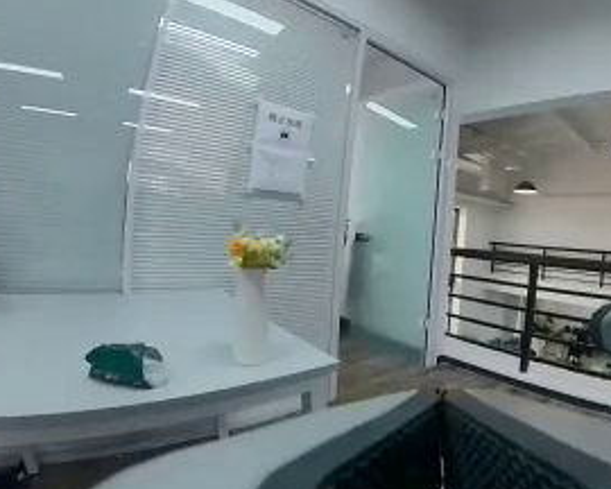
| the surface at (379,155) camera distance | 3.0 metres |
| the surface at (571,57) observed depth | 1.7 metres |
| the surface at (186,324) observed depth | 1.2 metres |
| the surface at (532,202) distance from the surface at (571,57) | 3.3 metres |
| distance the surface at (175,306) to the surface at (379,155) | 2.3 metres |
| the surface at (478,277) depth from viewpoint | 2.6 metres |
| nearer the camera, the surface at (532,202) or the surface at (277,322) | the surface at (277,322) |
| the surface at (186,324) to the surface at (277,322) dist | 0.8 metres |
